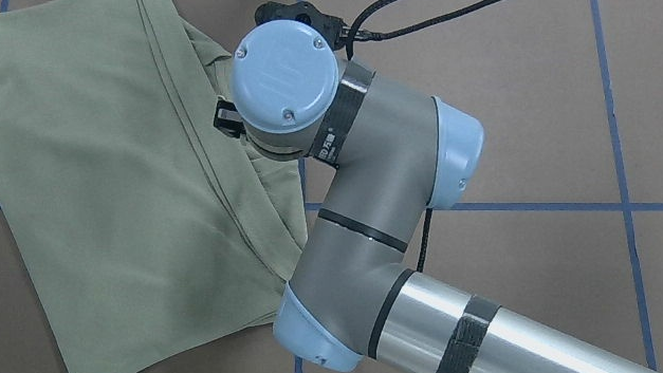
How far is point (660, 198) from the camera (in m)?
0.903
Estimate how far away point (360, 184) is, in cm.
54.8
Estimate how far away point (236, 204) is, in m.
0.889
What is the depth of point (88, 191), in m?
0.892
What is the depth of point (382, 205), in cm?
54.6
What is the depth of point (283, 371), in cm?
82.6
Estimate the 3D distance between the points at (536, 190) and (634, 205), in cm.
11.9
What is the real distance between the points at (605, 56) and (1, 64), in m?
0.781
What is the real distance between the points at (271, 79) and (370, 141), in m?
0.085
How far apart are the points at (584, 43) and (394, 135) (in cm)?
57.9
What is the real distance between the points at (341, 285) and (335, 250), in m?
0.027
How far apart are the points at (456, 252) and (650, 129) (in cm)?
30.8
